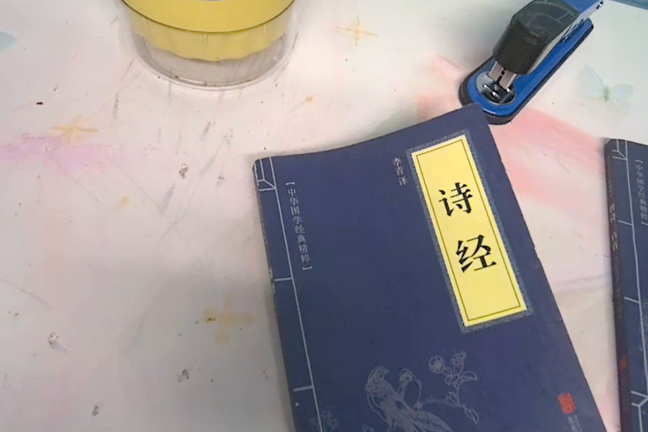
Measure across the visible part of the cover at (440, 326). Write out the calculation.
Real span ≈ 12.6 cm
Edge pixels: (287, 377), (549, 290)
Apparent span = √((549 − 287)² + (377 − 290)²) = 276 px
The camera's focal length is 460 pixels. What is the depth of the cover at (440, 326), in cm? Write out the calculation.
Distance from the camera = focal length × real span / apparent span = 460 × 12.6 / 276 = 21.0 cm
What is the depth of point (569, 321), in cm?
25.0
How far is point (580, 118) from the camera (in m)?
0.326
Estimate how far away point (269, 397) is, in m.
0.208
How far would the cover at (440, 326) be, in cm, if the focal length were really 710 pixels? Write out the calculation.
Distance from the camera = focal length × real span / apparent span = 710 × 12.6 / 276 = 32.4 cm
